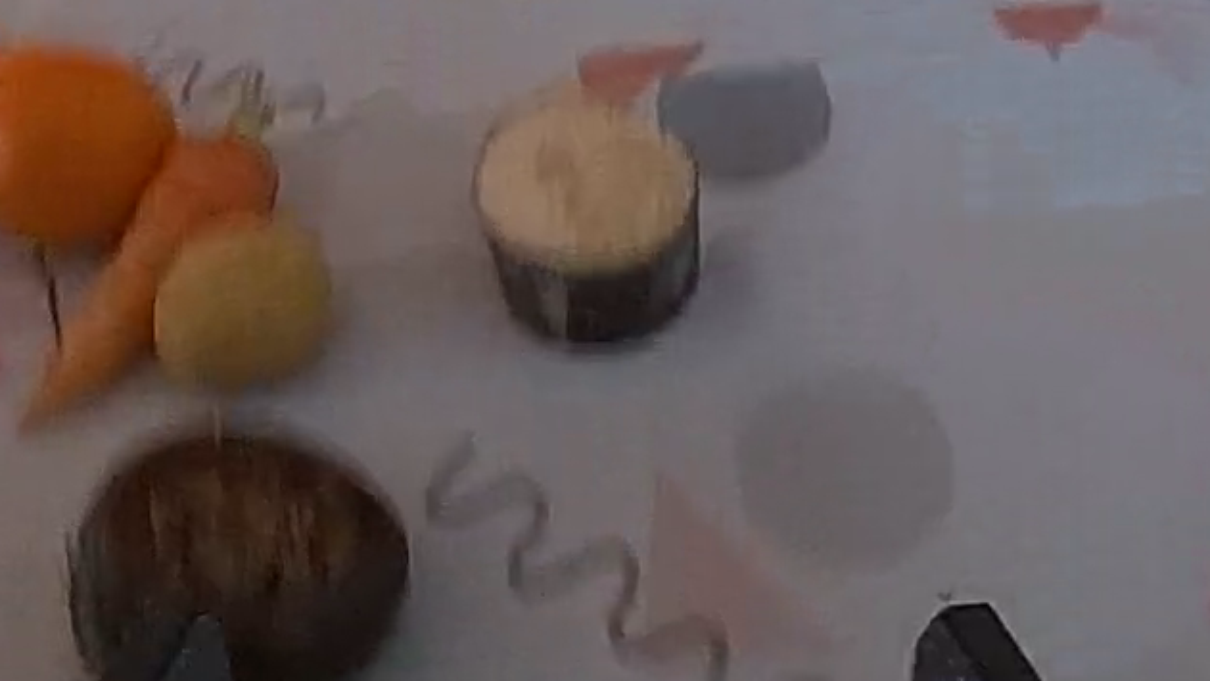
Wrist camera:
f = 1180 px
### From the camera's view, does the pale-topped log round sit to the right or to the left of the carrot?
Right.

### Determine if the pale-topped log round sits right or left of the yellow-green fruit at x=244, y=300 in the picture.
Right.

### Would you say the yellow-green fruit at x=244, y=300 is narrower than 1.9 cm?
No.

